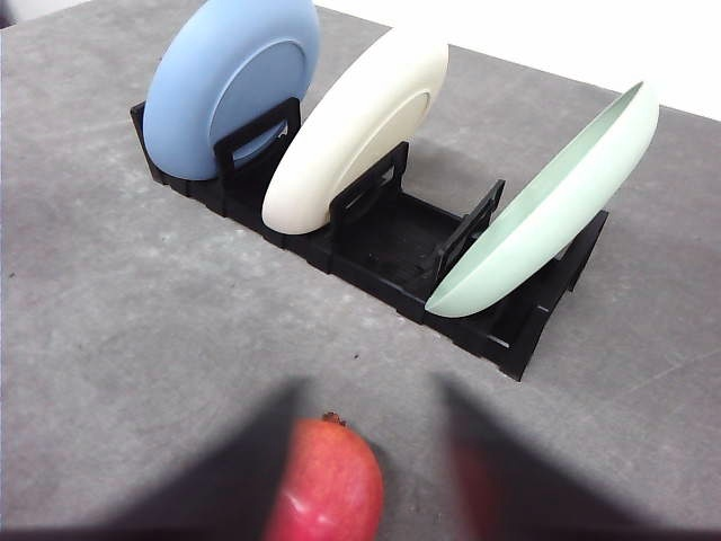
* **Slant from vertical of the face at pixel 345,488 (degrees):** 59
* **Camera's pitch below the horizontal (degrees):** 47
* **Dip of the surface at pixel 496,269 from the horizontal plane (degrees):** 88
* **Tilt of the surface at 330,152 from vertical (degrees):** 3
